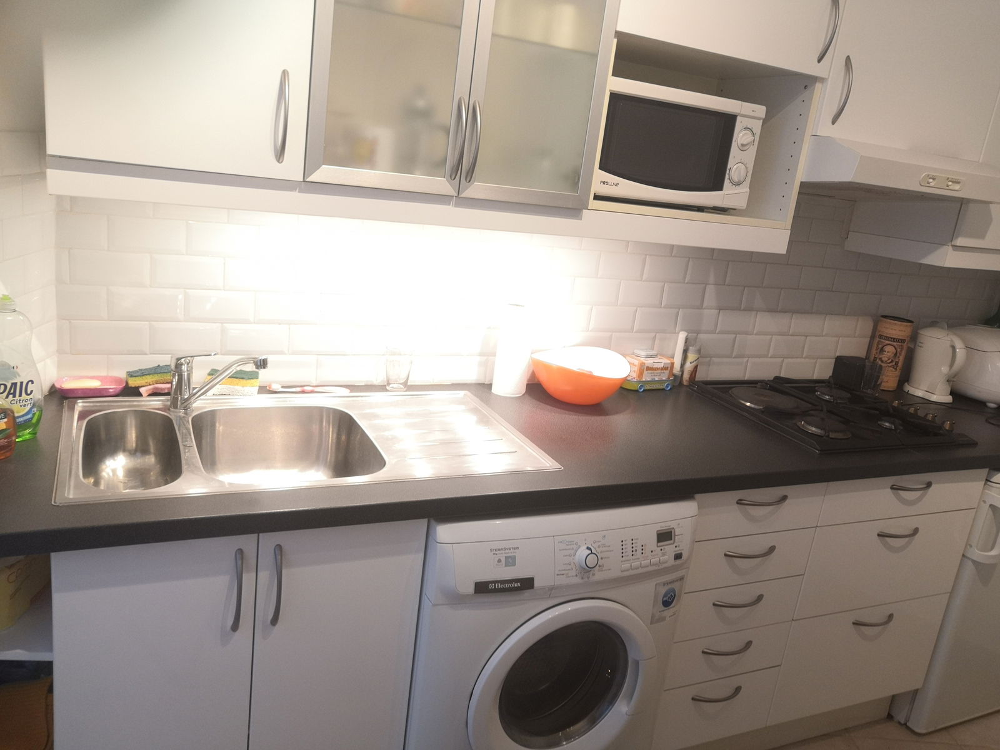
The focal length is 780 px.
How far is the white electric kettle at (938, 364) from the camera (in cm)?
253.2
